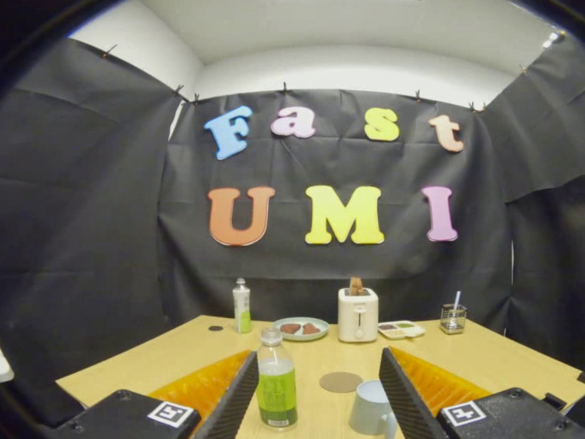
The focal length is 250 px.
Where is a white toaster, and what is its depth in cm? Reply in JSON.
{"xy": [358, 314], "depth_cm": 73.5}
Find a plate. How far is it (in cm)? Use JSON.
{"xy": [301, 329], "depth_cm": 84.2}
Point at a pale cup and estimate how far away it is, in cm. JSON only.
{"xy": [371, 408], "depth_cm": 27.4}
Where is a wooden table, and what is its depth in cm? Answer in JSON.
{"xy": [516, 360], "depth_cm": 43.7}
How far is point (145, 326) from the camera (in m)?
0.826
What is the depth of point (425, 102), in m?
1.126
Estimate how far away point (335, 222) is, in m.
1.070
